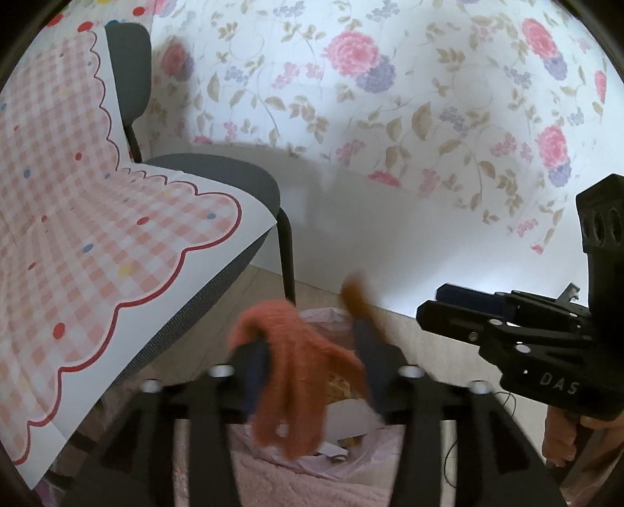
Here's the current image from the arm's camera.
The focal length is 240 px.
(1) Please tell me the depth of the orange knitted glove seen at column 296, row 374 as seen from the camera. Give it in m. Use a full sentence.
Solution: The distance between the lens and the orange knitted glove seen at column 296, row 374 is 0.098 m.
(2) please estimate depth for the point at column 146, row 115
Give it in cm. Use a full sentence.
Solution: Looking through the camera, the point at column 146, row 115 is about 52.4 cm away.
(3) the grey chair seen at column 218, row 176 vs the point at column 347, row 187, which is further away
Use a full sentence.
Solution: Seen from the camera, of the grey chair seen at column 218, row 176 and the point at column 347, row 187 the further one is the point at column 347, row 187.
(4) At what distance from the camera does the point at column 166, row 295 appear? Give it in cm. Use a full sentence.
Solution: The point at column 166, row 295 has a depth from the camera of 15.9 cm.
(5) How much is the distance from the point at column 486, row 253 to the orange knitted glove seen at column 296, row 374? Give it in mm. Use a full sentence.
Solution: The vector from the point at column 486, row 253 to the orange knitted glove seen at column 296, row 374 has a length of 643 mm.
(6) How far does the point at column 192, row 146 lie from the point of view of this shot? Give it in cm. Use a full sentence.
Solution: The camera sees the point at column 192, row 146 at a depth of 58.2 cm.
